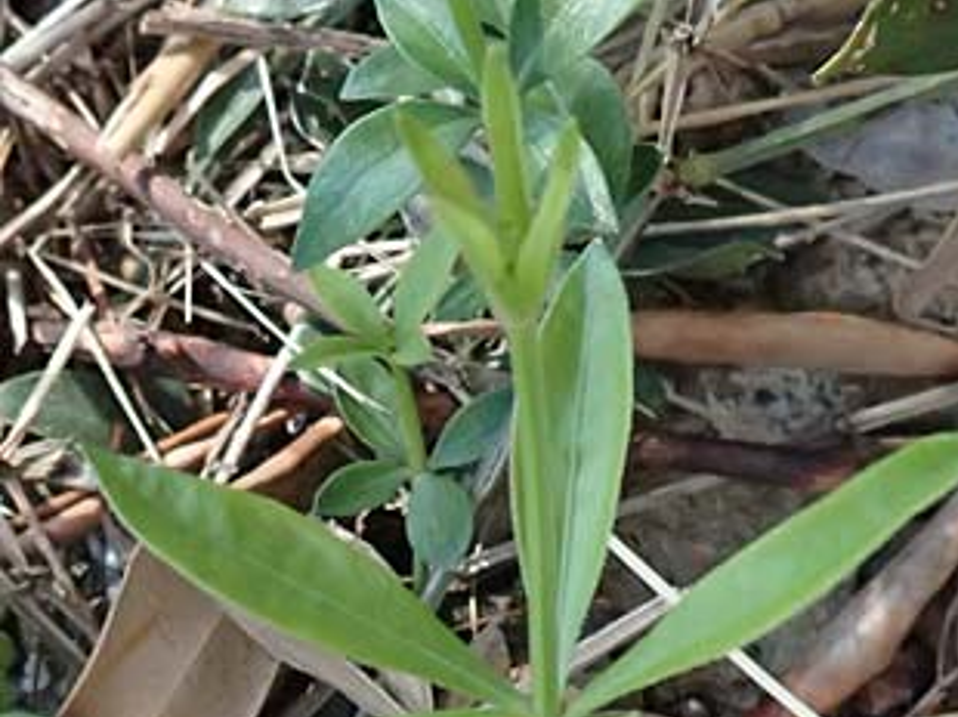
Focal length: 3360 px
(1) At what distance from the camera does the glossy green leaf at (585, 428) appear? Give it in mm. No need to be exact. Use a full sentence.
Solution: The depth of the glossy green leaf at (585, 428) is 286 millimetres.
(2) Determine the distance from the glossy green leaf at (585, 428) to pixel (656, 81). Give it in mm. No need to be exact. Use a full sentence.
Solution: Measured point to point, the glossy green leaf at (585, 428) and pixel (656, 81) are 97 millimetres apart.
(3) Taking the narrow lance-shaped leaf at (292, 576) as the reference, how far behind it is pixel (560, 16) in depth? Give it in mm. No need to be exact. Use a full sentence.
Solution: Along the optical axis, pixel (560, 16) is offset behind the narrow lance-shaped leaf at (292, 576) by 68 millimetres.
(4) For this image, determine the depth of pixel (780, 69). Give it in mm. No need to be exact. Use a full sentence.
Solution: As far as I can tell, pixel (780, 69) is 380 millimetres from the camera.
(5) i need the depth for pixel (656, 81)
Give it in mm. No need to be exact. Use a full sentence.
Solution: From the lens, pixel (656, 81) is about 372 millimetres away.
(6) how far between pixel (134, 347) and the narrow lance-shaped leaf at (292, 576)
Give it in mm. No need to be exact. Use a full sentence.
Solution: The real-world distance between pixel (134, 347) and the narrow lance-shaped leaf at (292, 576) is approximately 111 millimetres.
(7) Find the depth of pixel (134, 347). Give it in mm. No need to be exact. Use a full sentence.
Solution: In camera coordinates, pixel (134, 347) has a depth of 373 millimetres.
